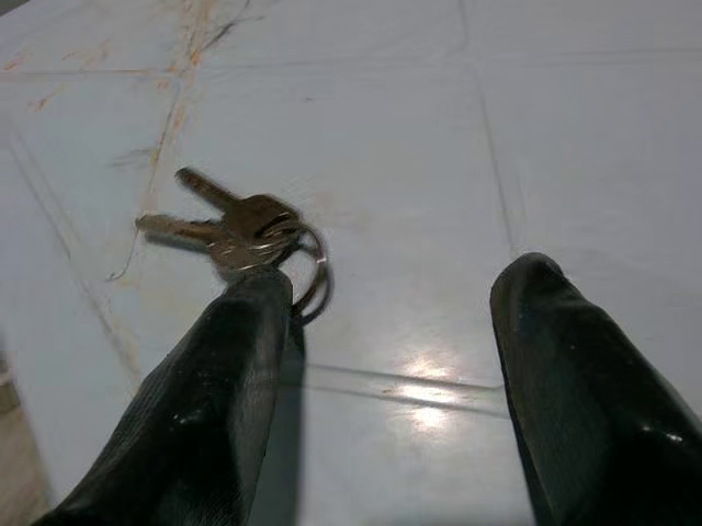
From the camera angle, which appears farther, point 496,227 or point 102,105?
point 102,105

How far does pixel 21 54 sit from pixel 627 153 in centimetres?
24.3

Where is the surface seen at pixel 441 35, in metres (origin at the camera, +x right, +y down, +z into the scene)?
(0.032, -0.079, 0.158)

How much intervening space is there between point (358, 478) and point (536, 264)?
58 mm

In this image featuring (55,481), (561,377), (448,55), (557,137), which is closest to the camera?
(561,377)

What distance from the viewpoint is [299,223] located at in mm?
120

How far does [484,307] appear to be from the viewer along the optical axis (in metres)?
0.10

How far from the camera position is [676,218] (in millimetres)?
110

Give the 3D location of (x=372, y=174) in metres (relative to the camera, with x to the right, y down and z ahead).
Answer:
(0.006, -0.024, 0.129)

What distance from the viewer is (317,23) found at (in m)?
0.17

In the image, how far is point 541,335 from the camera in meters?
0.08

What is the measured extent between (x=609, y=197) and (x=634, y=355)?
0.06 m

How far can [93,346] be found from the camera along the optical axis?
4.44 inches

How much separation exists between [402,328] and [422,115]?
71 mm

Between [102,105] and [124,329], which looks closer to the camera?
[124,329]

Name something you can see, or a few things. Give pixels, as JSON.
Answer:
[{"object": "ring", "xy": [325, 273]}]

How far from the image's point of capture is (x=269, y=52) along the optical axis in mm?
167

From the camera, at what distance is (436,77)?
0.15 meters
